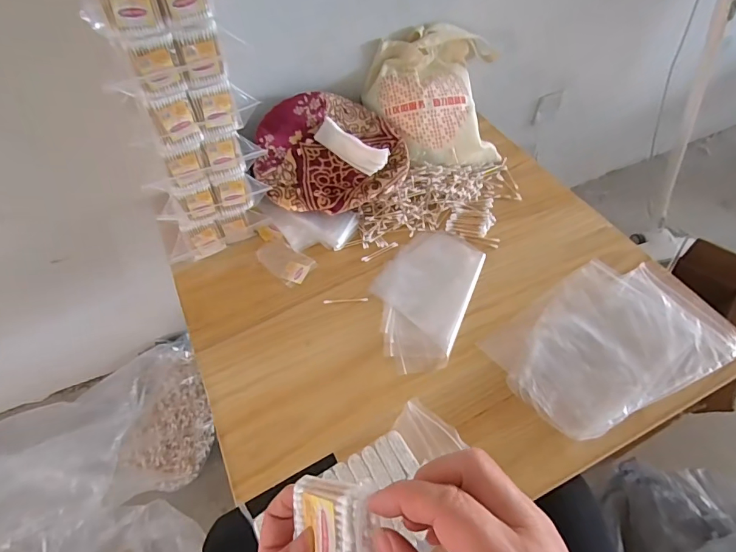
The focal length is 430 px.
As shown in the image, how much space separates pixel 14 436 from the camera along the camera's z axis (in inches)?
31.80

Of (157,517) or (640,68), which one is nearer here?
(157,517)

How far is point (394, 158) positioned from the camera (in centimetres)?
81.2

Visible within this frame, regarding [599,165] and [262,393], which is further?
[599,165]

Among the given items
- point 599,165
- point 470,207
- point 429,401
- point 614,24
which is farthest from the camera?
point 599,165

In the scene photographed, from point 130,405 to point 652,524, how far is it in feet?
3.582

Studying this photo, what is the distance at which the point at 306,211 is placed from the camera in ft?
2.565

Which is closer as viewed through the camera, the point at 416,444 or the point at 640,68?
the point at 416,444

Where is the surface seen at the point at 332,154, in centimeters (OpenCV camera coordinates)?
(-6.9, -23.1, 82.4)

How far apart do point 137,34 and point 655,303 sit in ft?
2.685

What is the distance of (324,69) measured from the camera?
85.4 centimetres

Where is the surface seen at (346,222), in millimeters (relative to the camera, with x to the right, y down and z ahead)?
(-41, -98, 802)

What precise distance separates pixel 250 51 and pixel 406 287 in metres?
0.525

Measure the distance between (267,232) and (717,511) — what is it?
1.013 m

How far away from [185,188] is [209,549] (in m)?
0.494

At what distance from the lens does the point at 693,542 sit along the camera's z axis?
2.693 ft

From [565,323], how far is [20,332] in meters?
1.238

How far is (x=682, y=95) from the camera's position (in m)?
1.184

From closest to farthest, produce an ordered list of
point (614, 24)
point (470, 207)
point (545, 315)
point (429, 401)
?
1. point (429, 401)
2. point (545, 315)
3. point (470, 207)
4. point (614, 24)

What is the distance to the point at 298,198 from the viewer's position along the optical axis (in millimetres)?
765

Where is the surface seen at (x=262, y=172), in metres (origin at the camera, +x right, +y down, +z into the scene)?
(-0.192, -0.188, 0.785)

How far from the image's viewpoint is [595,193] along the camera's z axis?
64.88 inches

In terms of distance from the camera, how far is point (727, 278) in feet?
3.103
